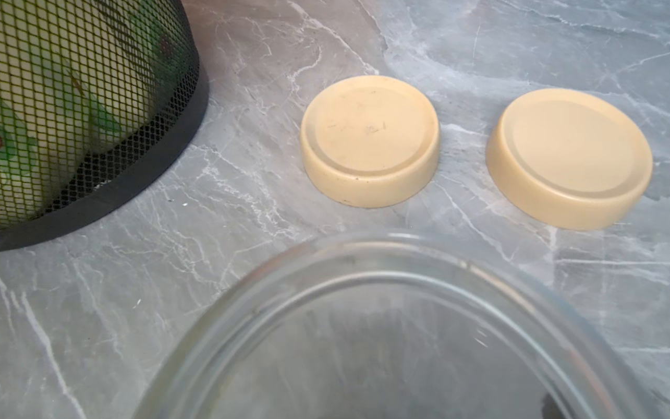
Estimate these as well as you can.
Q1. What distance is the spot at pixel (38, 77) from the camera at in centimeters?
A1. 16.5

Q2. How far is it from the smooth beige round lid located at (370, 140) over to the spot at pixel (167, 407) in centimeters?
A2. 14.8

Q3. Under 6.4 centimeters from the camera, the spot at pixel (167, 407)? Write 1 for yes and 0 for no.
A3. 0

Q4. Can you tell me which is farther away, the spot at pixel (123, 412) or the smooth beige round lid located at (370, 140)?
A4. smooth beige round lid located at (370, 140)

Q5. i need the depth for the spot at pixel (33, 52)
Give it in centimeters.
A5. 15.9

